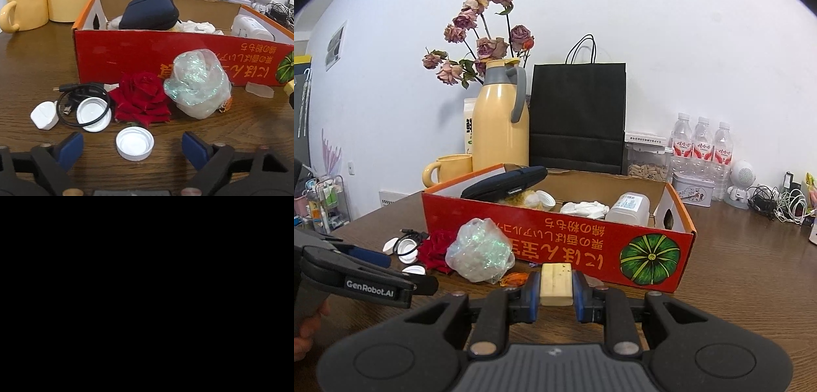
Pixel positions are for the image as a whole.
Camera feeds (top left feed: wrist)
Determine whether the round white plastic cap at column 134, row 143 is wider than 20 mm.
Yes.

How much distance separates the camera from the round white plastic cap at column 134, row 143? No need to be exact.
16 cm.

